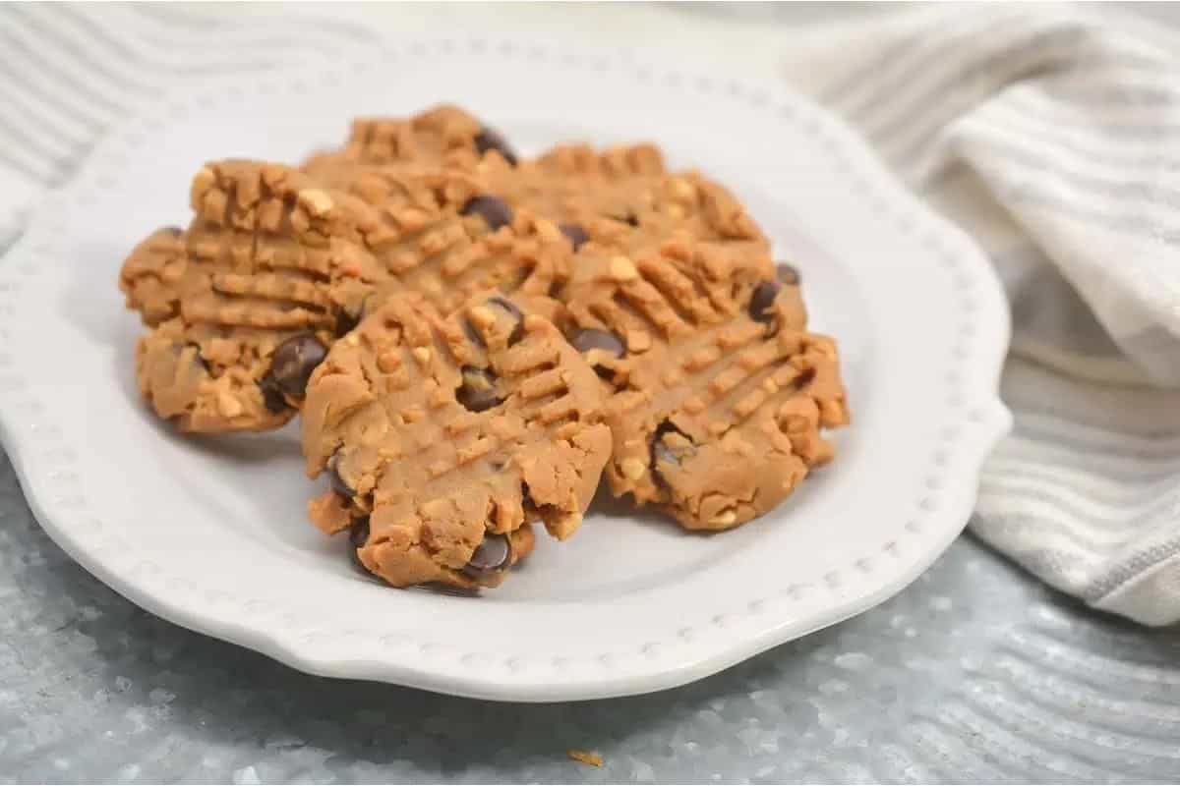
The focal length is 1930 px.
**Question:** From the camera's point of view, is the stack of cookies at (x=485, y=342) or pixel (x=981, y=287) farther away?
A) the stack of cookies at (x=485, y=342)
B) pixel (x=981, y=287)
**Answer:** B) pixel (x=981, y=287)

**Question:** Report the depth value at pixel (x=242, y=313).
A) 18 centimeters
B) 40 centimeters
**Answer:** B) 40 centimeters

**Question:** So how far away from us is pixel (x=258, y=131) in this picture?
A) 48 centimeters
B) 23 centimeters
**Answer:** A) 48 centimeters

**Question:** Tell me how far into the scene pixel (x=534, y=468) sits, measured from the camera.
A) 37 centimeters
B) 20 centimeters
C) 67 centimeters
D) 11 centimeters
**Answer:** A) 37 centimeters

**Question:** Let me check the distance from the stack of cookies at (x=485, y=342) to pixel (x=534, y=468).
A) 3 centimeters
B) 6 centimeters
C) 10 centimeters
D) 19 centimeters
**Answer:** A) 3 centimeters

